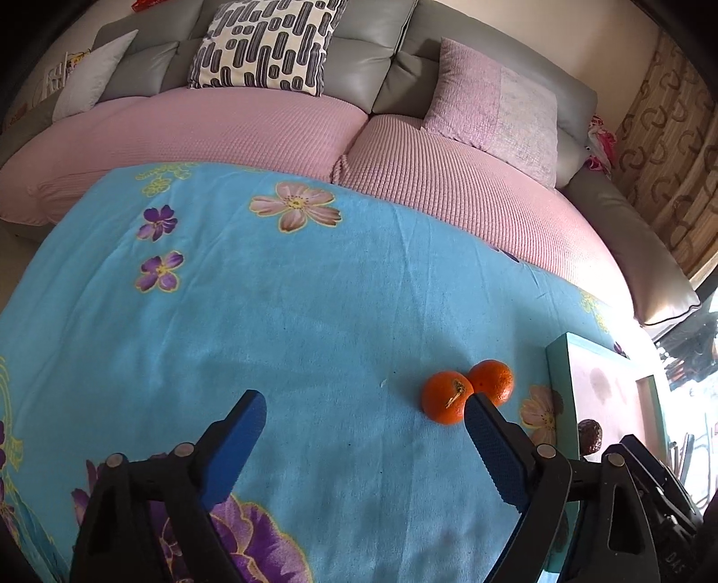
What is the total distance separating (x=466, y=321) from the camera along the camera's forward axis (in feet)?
0.744

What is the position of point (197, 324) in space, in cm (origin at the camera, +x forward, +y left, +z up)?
(15.8, 11.0, -0.6)

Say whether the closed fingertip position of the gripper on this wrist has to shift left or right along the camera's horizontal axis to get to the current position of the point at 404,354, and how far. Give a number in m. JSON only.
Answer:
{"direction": "right", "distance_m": 0.029}

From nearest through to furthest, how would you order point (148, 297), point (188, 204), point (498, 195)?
point (148, 297) < point (188, 204) < point (498, 195)

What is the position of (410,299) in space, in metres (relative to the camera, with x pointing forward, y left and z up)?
(0.221, -0.037, 0.014)

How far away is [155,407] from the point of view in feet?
0.401

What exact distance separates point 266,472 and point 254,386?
0.051 metres

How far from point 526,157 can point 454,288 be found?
570mm

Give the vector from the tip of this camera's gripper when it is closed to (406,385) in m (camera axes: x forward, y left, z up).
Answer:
(0.051, -0.029, -0.012)

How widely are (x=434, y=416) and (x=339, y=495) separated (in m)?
0.076

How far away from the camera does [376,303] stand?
210mm

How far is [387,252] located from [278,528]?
0.227 meters

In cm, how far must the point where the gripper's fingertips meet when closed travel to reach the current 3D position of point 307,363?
5.3

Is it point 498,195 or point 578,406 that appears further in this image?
point 498,195

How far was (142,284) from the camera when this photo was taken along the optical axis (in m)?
0.156

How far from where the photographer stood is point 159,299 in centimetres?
15.6

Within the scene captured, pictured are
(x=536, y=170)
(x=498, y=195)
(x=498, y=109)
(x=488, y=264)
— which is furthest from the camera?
(x=536, y=170)

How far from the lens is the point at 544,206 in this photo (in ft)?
1.480

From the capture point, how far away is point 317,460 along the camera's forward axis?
139 millimetres

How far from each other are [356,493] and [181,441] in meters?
0.104

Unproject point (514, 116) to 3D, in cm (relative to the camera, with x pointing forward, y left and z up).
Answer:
(47.8, -37.9, 50.4)

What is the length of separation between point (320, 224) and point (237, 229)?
0.076m

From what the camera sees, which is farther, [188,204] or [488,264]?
[488,264]

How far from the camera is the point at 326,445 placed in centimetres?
14.5

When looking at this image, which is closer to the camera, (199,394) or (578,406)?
(199,394)

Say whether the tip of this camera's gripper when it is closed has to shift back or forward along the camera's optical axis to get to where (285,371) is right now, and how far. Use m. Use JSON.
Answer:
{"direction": "forward", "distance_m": 0.032}

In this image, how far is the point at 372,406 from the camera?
0.545 ft
